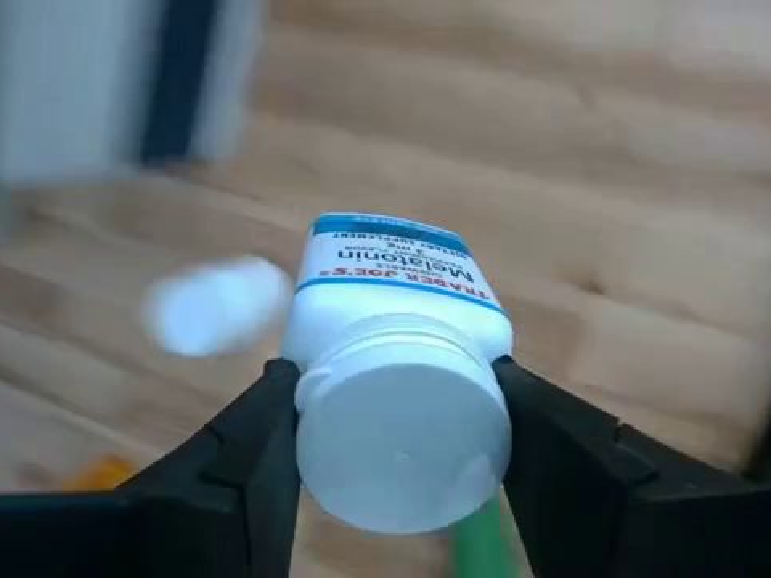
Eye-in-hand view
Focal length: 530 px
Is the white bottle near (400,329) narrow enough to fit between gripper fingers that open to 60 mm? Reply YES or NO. YES
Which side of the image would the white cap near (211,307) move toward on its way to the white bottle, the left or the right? right
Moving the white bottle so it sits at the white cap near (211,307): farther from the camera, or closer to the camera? farther
